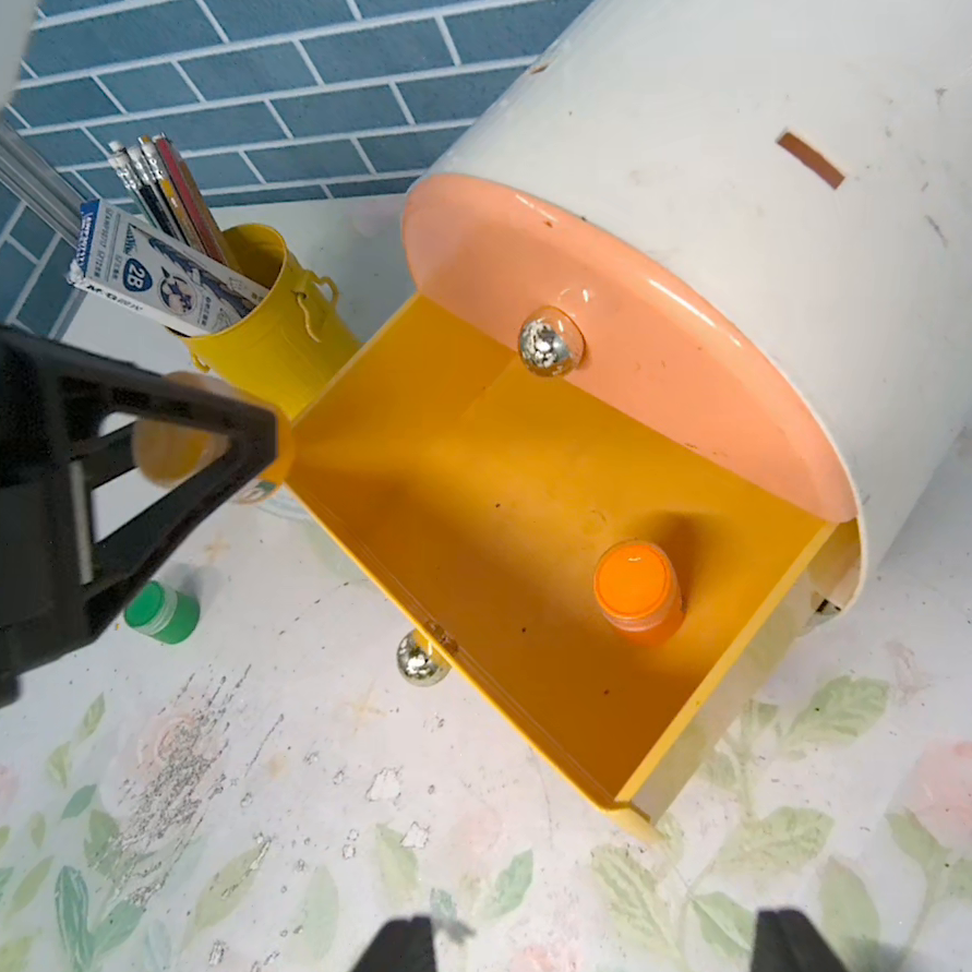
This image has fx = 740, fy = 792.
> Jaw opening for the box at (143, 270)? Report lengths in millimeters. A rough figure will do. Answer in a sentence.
It measures about 48 millimetres.
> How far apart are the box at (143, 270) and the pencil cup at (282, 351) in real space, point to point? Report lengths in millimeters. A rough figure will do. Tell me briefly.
About 89 millimetres apart.
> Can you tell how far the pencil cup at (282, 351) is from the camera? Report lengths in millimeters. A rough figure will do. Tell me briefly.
Estimated at 490 millimetres.
